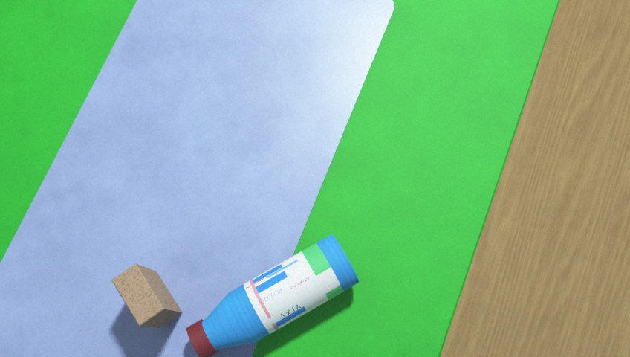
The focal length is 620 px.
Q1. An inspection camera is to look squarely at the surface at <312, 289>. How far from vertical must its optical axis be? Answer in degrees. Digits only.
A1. 29

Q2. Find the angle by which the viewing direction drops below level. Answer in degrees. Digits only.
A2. 75

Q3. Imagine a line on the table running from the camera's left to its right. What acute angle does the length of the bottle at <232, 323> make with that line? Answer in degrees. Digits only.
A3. 29

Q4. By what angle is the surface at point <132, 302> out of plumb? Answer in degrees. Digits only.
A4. 90

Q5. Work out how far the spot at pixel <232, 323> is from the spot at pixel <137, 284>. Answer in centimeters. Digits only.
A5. 7.9

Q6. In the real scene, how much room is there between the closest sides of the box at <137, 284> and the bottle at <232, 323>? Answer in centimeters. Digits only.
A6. 1.6

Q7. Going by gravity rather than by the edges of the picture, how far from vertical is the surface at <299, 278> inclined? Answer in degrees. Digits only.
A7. 85

